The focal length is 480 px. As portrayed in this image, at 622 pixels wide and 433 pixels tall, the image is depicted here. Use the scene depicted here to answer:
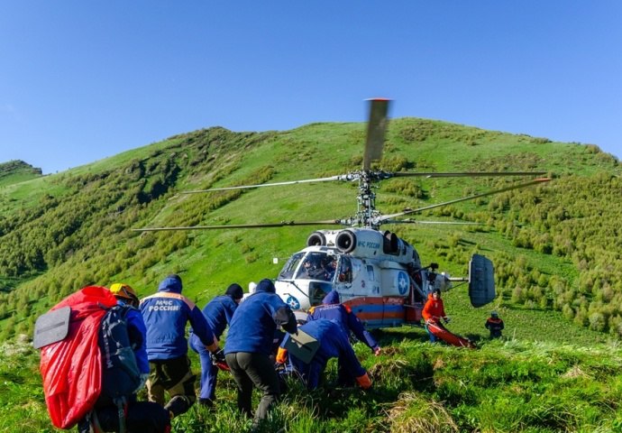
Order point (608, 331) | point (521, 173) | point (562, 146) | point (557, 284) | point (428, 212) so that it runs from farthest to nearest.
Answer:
point (562, 146) → point (428, 212) → point (557, 284) → point (608, 331) → point (521, 173)

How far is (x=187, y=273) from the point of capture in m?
27.0

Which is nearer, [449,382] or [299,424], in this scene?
[299,424]

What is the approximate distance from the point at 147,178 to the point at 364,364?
193 feet

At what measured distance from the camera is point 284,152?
55.3 m

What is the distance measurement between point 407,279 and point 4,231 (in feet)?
173

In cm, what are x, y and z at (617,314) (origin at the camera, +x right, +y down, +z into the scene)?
(1146, 366, 1812)

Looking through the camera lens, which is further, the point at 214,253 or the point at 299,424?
the point at 214,253

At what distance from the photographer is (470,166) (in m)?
45.0

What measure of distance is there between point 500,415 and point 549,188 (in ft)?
120

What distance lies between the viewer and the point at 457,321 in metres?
17.3

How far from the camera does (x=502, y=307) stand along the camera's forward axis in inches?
752

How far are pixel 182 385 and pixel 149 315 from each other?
1.00 meters

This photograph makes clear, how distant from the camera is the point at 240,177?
49469mm

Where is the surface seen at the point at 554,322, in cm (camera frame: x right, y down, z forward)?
(877, 381, 1741)

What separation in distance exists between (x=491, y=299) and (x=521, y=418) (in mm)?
11281

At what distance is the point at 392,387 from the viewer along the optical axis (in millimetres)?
7242

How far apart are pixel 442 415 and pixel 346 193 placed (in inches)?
1191

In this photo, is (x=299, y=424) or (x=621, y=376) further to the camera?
(x=621, y=376)

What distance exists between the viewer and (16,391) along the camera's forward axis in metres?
8.35

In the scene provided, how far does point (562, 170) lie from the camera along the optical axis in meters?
42.7

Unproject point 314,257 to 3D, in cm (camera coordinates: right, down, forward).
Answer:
(8, 108, 1280)

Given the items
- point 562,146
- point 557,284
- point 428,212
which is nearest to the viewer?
point 557,284
